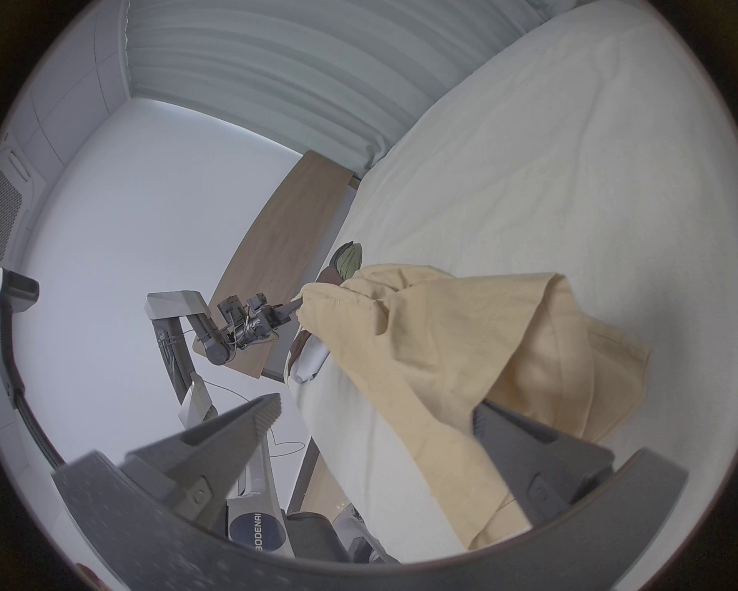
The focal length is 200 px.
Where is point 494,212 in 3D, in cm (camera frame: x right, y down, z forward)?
(16.3, -10.7, 21.8)

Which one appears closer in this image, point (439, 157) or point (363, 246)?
point (439, 157)

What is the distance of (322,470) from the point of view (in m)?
0.979

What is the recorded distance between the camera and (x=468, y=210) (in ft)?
0.878

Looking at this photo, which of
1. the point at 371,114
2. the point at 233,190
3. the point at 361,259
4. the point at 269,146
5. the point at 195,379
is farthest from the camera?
the point at 269,146

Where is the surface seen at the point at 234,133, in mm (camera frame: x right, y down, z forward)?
(-995, -1211, 1048)

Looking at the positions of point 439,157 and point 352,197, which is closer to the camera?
point 439,157

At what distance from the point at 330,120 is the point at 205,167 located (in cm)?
88.7

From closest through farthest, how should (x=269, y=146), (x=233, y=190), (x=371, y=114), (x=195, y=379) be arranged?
(x=195, y=379), (x=371, y=114), (x=233, y=190), (x=269, y=146)

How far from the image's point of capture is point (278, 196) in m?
1.101

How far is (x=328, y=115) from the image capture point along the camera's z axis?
96.3 cm

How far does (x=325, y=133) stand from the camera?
42.11 inches

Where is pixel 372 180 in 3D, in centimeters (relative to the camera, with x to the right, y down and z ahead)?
(2.6, -65.1, 103.4)

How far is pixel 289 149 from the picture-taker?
1.230 meters

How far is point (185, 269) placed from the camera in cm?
87.3

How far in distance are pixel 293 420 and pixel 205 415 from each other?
796 mm

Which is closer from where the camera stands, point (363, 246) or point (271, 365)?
point (363, 246)

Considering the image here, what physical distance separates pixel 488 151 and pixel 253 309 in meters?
0.576

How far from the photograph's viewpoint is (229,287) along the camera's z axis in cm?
92.8

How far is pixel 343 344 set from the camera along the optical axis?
279 millimetres

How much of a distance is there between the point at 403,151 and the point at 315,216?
660 millimetres

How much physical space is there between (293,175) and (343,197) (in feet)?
1.242

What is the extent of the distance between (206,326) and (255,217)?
964 mm
